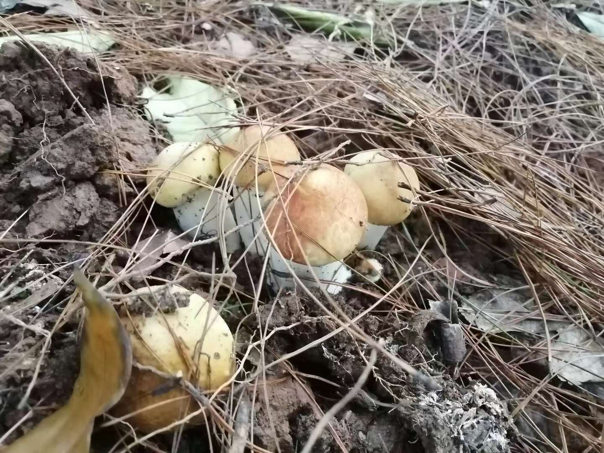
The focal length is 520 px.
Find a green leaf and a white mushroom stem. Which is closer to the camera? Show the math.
Green leaf: at (193, 110), depth ~ 28.7 cm
White mushroom stem: at (305, 274), depth ~ 22.7 cm
Compare the depths: 22.7 < 28.7
Closer: white mushroom stem
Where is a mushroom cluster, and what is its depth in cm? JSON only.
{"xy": [285, 203], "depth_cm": 20.9}
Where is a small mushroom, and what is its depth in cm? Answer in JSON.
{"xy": [174, 356], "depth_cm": 17.1}
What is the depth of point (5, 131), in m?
0.228
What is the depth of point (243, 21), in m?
0.383
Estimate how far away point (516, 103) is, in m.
0.344
